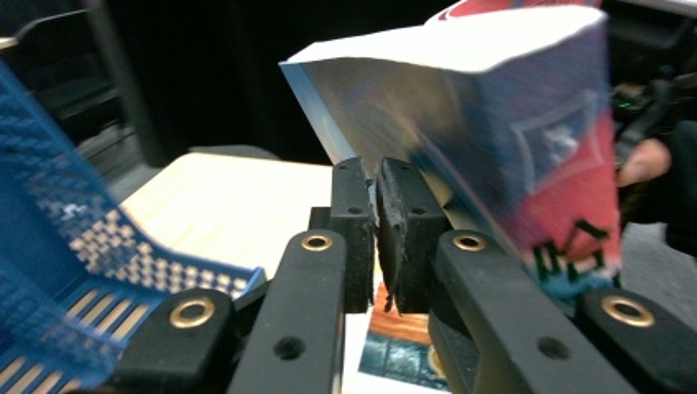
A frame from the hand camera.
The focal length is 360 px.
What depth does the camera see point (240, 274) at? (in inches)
I'd say 11.5 inches.
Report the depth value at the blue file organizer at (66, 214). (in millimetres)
335 millimetres, roughly.
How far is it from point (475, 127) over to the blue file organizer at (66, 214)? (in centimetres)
About 39.2 centimetres apart.
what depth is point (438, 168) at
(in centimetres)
Point (438, 168) sits about 9.9 centimetres away.
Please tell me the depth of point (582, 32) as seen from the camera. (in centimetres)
Point (582, 32) sits about 6.7 centimetres away.
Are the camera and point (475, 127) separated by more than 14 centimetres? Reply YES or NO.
NO.
